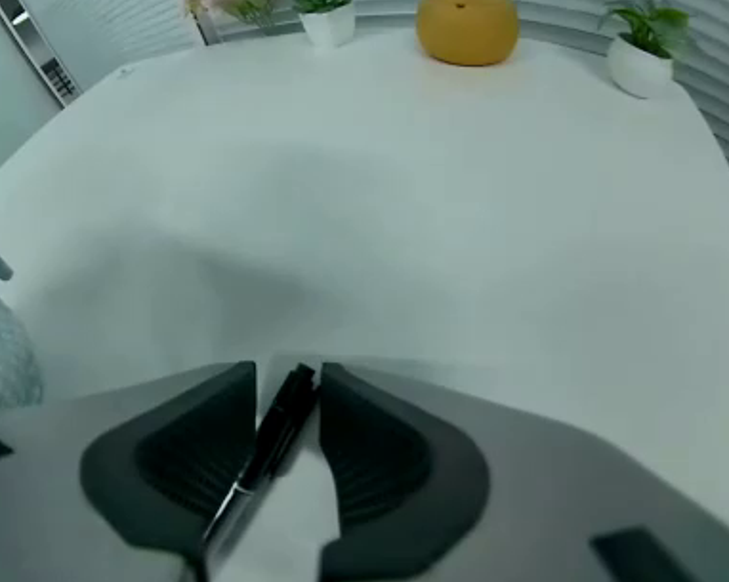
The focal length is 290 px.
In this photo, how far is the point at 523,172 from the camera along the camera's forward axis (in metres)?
0.164

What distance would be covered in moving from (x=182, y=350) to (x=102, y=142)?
1.213 ft

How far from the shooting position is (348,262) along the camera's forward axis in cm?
14.9

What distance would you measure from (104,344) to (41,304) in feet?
0.337

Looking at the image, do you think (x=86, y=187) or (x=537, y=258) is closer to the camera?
(x=537, y=258)

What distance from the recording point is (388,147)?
18.3 cm

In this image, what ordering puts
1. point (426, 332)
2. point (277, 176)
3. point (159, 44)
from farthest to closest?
point (159, 44)
point (277, 176)
point (426, 332)

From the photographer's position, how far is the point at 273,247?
0.156 metres

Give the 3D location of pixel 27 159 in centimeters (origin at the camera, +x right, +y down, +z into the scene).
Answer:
(-68.2, -23.5, 29.6)

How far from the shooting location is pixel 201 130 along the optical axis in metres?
0.225

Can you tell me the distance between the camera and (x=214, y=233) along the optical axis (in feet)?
0.537

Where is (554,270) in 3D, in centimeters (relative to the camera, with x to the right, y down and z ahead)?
(9.3, -0.7, 13.7)

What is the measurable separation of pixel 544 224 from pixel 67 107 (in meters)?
0.985

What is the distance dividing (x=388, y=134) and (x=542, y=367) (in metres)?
0.169

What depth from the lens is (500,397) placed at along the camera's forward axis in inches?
4.59

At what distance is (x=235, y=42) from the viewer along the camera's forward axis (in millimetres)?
346

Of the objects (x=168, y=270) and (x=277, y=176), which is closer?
(x=168, y=270)

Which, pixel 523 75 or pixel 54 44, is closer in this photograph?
pixel 523 75

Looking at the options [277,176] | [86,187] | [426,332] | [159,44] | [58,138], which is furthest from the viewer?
[159,44]

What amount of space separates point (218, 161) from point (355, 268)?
0.509ft

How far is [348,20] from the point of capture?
9.90 inches

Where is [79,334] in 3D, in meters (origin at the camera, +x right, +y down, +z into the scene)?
(-0.182, 0.041, 0.136)

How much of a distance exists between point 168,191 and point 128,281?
85 millimetres
